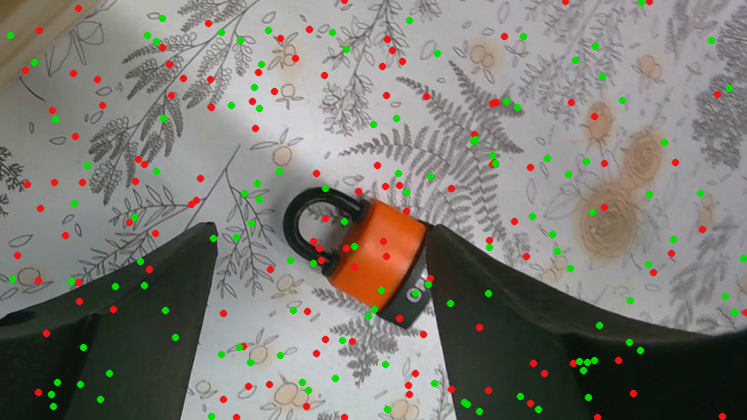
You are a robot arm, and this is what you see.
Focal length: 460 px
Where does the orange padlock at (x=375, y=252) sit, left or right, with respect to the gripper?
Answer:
right
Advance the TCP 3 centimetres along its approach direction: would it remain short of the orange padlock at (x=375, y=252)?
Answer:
no
